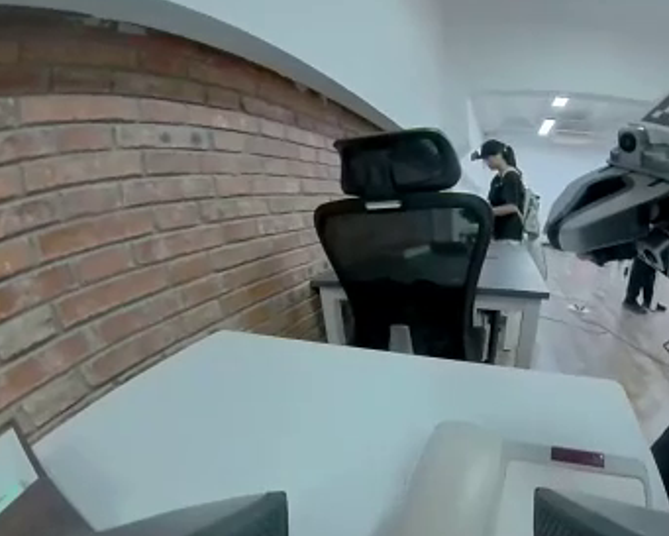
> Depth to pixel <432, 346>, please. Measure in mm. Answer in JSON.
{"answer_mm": 885}
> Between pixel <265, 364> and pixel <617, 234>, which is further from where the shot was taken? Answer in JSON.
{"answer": "pixel <265, 364>"}
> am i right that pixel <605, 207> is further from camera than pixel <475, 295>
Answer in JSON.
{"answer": false}
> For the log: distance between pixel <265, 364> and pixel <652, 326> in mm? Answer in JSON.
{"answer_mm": 3183}
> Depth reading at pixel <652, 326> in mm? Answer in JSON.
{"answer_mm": 1691}
